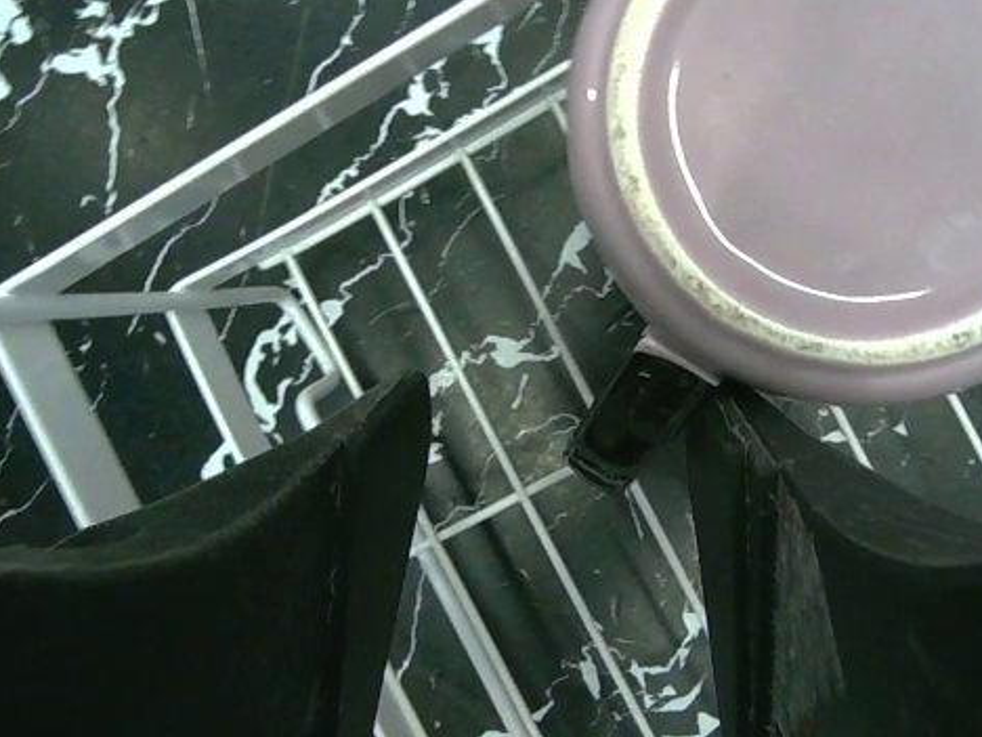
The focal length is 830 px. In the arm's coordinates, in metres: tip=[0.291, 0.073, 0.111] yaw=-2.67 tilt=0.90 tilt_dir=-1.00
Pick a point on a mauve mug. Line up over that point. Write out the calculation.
Mauve mug: pixel (869, 72)
Spot straight below the gripper: (605, 351)
Offset right in the picture ~ 0.047 m
Offset up in the picture ~ 0.046 m
Picture right, in the arm's axes = (cos(yaw), sin(yaw)) = (cos(-2.67), sin(-2.67)) = (-0.891, -0.454)
Picture up, in the arm's axes = (-sin(yaw), cos(yaw)) = (0.454, -0.891)
Move = offset right * picture right + offset up * picture up = 0.047 * (-0.891, -0.454) + 0.046 * (0.454, -0.891) = (-0.021, -0.062) m
Goal = tip + move = (0.291, 0.073) + (-0.021, -0.062) = (0.270, 0.011) m
Distance to move = sqrt((-0.021)**2 + (-0.062)**2) = 0.065 m
Already lined up (within 0.02 m)? 0.065 >= 0.02, so no
